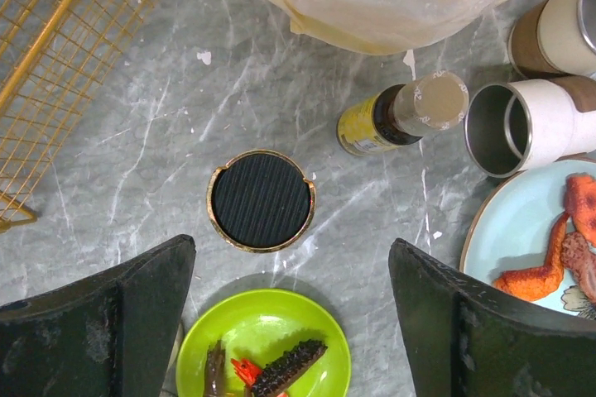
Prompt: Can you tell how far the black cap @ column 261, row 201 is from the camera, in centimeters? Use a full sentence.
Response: Seen from the camera, the black cap @ column 261, row 201 lies at a depth of 14.3 cm.

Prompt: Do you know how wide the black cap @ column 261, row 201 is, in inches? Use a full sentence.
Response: The real width of the black cap @ column 261, row 201 is roughly 1.6 in.

